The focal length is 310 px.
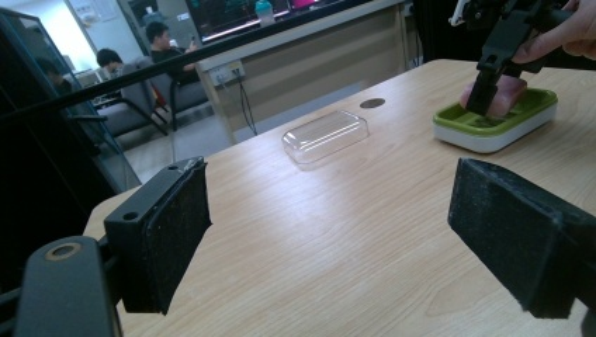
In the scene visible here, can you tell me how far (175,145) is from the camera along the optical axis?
279.6cm

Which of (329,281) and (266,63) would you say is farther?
(266,63)

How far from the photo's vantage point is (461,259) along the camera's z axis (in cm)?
25.7

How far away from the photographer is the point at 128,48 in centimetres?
355.8

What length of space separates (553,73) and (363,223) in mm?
453

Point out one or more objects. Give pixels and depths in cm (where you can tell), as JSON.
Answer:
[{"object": "dish", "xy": [495, 127]}, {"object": "soap", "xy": [501, 96], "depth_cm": 33.5}]

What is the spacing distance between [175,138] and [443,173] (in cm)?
295.6

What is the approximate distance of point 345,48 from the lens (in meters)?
1.649

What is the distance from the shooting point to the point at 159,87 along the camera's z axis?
115.60 inches

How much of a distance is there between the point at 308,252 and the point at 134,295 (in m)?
0.254

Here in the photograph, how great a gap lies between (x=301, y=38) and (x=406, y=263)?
149.0 cm

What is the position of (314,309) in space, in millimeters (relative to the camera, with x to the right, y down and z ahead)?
(15, 119, 255)

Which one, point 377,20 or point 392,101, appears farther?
point 377,20

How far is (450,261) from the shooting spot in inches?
10.11

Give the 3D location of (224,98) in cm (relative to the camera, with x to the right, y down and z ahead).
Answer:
(-37.0, -35.3, 155.5)

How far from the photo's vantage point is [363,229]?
319mm

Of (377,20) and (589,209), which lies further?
(377,20)

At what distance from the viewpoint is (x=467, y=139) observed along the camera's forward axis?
36.1 centimetres
